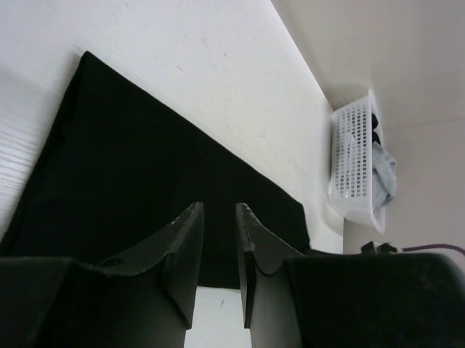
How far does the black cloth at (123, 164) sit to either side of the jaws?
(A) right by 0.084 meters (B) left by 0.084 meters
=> (B) left by 0.084 meters
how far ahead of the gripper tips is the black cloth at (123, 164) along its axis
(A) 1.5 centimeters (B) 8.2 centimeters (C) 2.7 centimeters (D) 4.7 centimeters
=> (B) 8.2 centimeters
